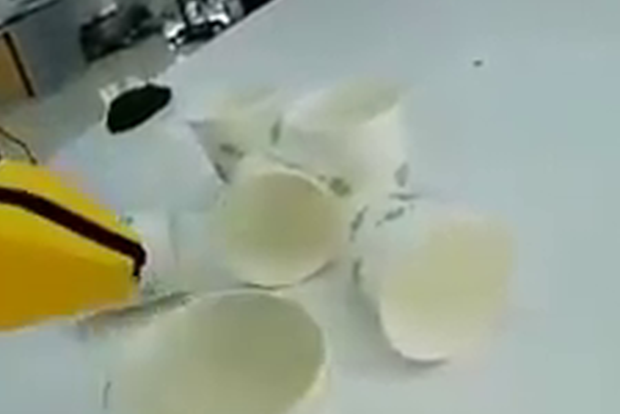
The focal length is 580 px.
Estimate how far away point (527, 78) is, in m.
0.508
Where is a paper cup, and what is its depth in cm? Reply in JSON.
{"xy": [431, 260], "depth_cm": 24.9}
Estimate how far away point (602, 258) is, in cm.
28.8
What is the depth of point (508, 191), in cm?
36.8
